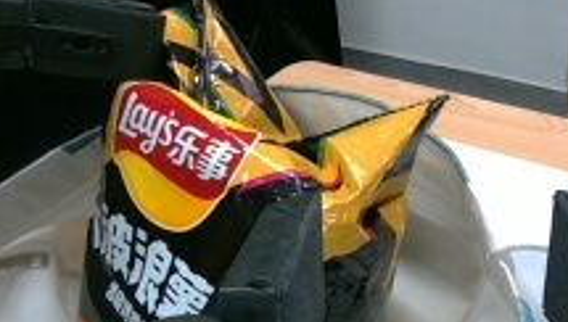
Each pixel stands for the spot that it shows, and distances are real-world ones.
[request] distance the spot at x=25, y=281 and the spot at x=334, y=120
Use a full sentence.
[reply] As the crow flies, the spot at x=25, y=281 to the spot at x=334, y=120 is 0.169 m.
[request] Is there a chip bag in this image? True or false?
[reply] true
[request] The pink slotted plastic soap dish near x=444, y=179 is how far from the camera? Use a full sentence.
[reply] I don't see any pink slotted plastic soap dish in this image.
